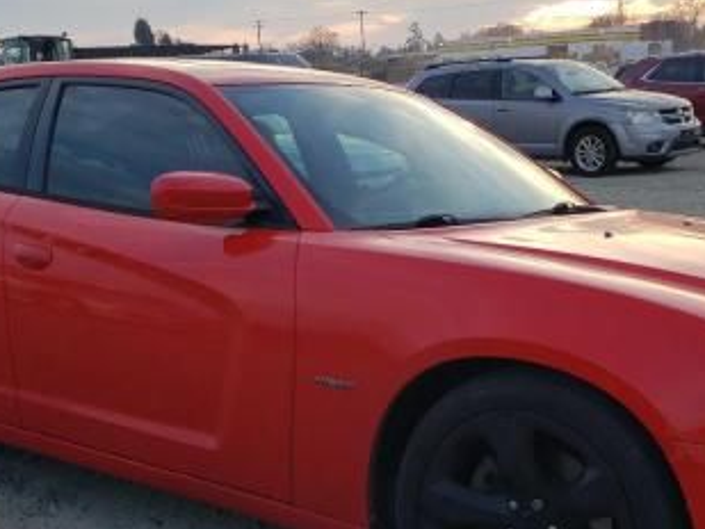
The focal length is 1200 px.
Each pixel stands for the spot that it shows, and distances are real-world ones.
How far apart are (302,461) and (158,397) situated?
0.55 m

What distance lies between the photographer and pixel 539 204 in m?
3.95

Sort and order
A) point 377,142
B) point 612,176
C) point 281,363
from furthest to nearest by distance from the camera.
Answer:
point 612,176
point 377,142
point 281,363

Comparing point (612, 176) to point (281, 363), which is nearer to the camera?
point (281, 363)

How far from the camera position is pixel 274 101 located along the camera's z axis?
3.79 metres

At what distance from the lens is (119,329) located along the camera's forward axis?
11.7 feet

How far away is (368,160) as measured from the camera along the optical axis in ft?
12.2

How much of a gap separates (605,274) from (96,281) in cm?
155

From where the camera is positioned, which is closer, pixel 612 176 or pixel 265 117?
pixel 265 117

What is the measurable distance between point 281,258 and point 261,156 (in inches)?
15.0

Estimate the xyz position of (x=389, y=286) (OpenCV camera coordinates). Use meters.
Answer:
(0.09, 0.06, 3.06)

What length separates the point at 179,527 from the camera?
3908 mm

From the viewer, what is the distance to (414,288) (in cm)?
303

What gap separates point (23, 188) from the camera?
3.99m

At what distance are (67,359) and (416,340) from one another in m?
1.30

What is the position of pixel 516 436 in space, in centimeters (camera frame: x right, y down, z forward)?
(39, 41, 282)

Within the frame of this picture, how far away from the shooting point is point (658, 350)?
2.65m

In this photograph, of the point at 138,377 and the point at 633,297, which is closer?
the point at 633,297

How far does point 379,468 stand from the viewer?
3.11 metres

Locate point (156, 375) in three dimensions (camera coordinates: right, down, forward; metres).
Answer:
(-0.57, 0.32, 3.50)

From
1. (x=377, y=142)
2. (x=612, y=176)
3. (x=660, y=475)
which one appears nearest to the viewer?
(x=660, y=475)

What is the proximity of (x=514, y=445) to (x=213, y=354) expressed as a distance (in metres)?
0.95

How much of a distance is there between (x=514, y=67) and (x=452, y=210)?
13705 mm
